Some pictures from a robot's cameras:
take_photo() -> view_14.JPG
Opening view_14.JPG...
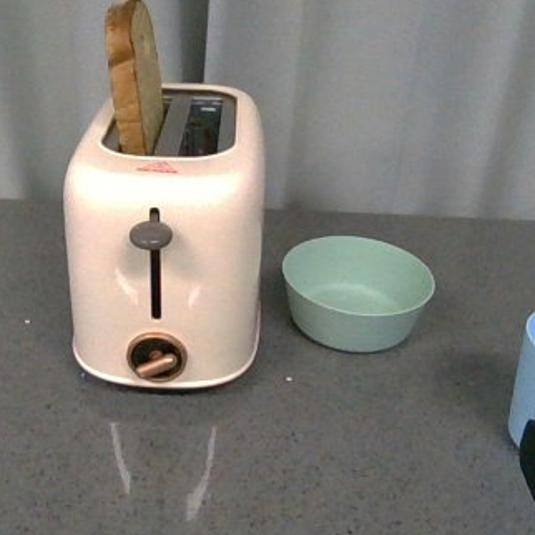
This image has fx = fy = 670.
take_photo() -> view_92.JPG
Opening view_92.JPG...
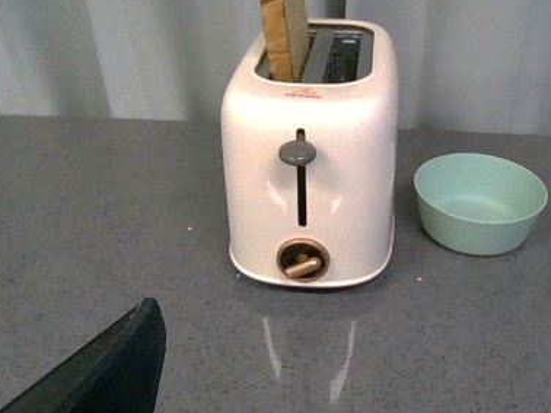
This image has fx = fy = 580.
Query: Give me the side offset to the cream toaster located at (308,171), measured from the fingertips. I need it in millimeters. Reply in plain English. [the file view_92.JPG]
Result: The arm's lateral step to align the jaws with the cream toaster located at (308,171) is 29 mm left.
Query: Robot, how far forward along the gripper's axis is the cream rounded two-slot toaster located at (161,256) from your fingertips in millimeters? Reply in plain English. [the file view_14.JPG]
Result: Counting only the direction the gripper points, the cream rounded two-slot toaster located at (161,256) is ahead of the jaw tips by 270 mm.
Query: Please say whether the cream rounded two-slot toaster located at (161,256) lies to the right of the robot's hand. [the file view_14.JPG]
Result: no
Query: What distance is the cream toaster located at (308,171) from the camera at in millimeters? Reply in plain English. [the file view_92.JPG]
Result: The distance between the lens and the cream toaster located at (308,171) is 389 mm.
